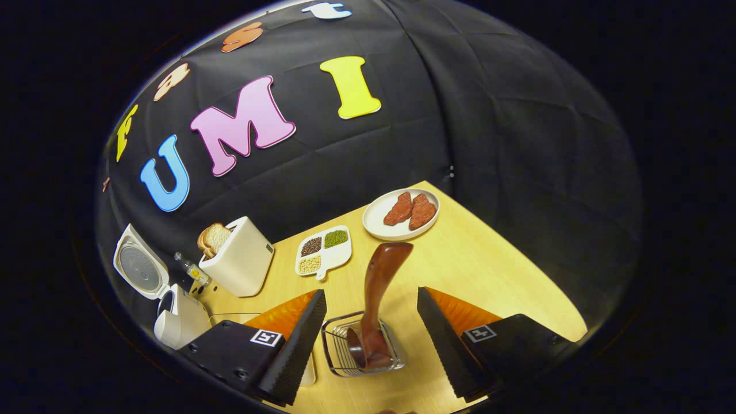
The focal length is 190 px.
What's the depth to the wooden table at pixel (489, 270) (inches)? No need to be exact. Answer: It's roughly 10 in from the lens.
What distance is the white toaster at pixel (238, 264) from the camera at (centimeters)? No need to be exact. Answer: Roughly 35 cm.
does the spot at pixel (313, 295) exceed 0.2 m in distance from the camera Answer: No.
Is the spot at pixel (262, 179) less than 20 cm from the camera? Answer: No.
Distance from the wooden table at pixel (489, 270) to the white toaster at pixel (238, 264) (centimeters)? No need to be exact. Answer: That's roughly 53 cm.
